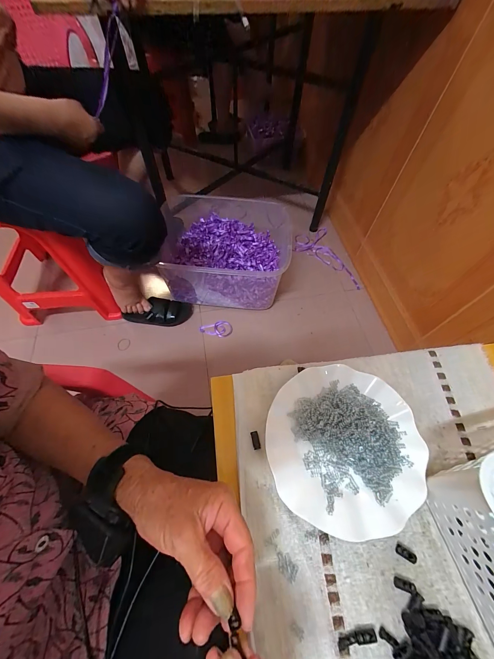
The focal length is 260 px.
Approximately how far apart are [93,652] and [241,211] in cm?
132.4

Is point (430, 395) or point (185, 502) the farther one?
point (430, 395)

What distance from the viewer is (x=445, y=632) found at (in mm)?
237

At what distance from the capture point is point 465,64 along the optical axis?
0.562 meters

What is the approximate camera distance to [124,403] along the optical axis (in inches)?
16.03

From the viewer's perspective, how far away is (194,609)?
0.671ft

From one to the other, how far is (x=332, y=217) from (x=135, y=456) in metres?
1.192

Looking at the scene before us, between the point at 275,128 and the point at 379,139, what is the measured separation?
558 mm

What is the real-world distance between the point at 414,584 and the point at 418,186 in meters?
0.880

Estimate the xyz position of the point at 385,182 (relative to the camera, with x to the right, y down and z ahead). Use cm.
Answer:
(54.2, -57.6, 100.9)

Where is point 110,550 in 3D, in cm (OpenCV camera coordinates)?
(-12.7, 20.4, 23.9)

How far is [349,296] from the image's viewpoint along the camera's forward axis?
102.5 centimetres

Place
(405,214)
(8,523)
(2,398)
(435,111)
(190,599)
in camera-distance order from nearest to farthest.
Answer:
(190,599) < (8,523) < (2,398) < (435,111) < (405,214)

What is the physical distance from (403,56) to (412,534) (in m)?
1.165

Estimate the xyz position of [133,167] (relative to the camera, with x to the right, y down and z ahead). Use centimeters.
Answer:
(-36.8, -52.5, 82.9)

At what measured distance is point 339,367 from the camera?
349 mm

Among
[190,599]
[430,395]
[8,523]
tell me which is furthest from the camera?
[430,395]

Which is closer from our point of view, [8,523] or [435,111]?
[8,523]

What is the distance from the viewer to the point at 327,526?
10.61 inches

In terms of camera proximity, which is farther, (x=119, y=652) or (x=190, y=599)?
(x=119, y=652)

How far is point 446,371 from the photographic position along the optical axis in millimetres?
372

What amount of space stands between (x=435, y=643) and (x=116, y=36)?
3.482 ft

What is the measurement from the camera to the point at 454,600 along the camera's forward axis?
0.254 m
